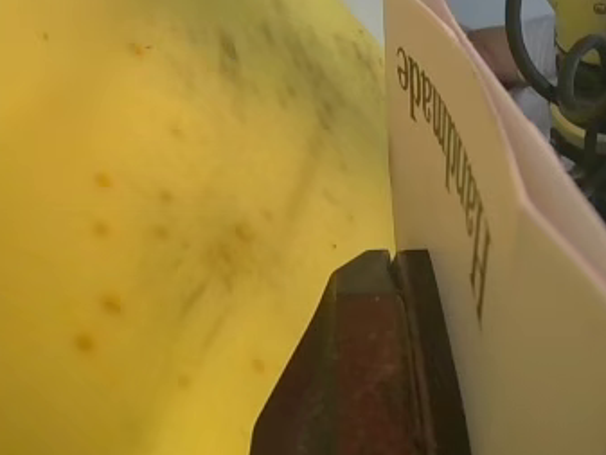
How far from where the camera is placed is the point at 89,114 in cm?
22.6

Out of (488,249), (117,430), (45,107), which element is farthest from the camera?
(45,107)

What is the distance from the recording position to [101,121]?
229mm

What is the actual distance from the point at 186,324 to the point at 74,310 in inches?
1.45

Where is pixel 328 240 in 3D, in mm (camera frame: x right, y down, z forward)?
(11, 6, 295)

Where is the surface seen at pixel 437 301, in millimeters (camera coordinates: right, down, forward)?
(14, 8, 72)

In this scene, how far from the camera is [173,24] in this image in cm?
29.1

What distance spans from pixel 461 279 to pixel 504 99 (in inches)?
0.67

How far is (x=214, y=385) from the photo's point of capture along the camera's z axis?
8.11 inches

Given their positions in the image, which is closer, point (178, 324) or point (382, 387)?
point (382, 387)

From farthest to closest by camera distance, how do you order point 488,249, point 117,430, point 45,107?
point 45,107
point 117,430
point 488,249

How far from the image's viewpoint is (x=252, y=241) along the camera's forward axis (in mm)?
255

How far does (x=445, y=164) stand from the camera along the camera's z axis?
73mm

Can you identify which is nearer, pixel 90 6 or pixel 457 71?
pixel 457 71

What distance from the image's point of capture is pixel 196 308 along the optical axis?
0.218 meters

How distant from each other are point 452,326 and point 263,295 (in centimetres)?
18.0

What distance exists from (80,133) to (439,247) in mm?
168

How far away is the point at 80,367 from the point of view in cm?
17.6

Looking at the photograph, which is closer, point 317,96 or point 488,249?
point 488,249

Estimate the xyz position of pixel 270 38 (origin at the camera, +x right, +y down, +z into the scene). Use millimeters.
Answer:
(-16, -93, 356)

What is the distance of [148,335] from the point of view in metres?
0.198

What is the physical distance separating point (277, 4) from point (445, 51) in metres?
0.332

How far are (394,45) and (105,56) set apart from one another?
17.3 centimetres
